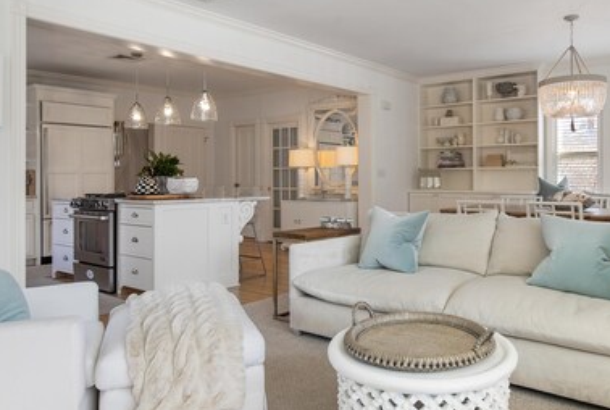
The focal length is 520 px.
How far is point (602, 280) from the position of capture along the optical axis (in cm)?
237

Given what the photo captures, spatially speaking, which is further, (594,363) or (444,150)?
(444,150)

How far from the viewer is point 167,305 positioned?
7.37 ft

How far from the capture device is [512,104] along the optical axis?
254 inches

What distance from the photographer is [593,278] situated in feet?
7.87

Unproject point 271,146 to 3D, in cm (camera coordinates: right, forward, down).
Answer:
(-50, 850, -95)

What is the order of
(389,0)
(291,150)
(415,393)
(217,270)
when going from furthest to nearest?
(291,150) → (217,270) → (389,0) → (415,393)

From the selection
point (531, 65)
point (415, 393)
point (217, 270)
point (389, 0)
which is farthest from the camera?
point (531, 65)

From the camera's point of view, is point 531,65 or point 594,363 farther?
point 531,65

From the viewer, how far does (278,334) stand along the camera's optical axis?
11.5 ft

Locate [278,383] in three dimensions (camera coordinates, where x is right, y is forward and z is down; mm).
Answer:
(-124, 2696, 901)

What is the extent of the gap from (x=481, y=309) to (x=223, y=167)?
23.5ft

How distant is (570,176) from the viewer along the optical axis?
6029mm

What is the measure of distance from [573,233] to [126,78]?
6517 mm

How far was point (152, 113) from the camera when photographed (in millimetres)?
8352

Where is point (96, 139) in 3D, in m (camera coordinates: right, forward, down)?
(-2.77, 7.43, -0.89)

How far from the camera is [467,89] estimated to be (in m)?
6.87

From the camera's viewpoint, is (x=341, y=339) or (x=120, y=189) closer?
(x=341, y=339)

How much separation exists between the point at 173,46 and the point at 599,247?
135 inches

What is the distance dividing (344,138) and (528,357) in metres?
5.67

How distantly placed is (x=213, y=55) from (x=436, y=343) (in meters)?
3.48

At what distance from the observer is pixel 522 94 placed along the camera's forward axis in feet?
20.4

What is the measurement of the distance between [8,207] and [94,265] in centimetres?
182
